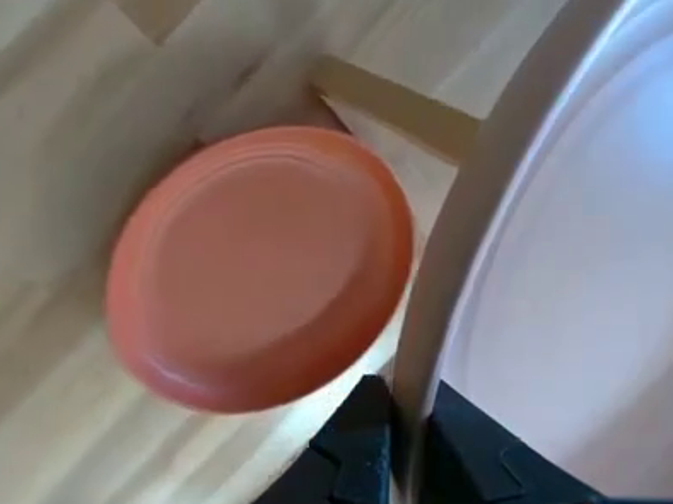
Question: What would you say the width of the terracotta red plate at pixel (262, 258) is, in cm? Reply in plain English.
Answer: The true width of the terracotta red plate at pixel (262, 258) is 19.2cm.

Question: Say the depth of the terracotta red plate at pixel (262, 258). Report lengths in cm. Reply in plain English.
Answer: In this image, the depth of the terracotta red plate at pixel (262, 258) is roughly 35.0cm.

